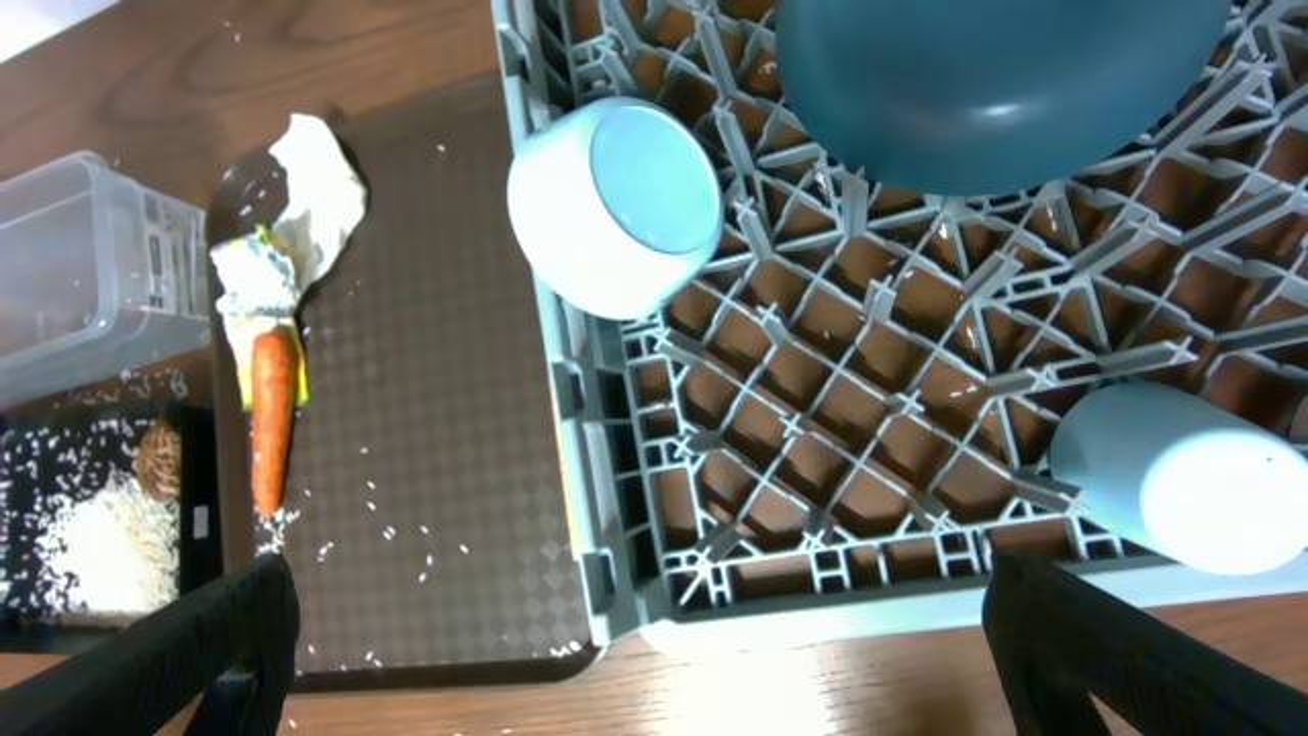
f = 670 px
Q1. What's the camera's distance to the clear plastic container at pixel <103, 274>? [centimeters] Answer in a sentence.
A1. The clear plastic container at pixel <103, 274> sits about 44.0 cm away.

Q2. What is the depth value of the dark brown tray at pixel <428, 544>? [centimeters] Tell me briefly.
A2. 45.4 cm, roughly.

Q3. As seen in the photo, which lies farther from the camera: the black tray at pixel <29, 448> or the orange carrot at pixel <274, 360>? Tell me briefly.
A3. the black tray

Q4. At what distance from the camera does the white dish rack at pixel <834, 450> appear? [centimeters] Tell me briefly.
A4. Around 37.9 cm.

